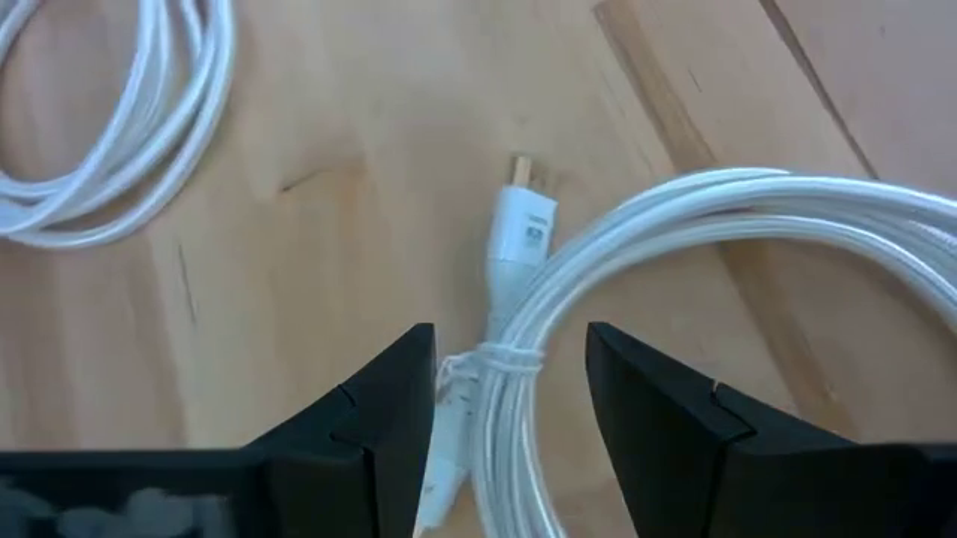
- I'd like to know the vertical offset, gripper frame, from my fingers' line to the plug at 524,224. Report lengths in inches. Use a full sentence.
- Relative to where the jaws point in the wrist view, the plug at 524,224 is 0.6 in up.
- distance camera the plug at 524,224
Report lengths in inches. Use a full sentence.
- From the lens, the plug at 524,224 is about 5.7 in away.
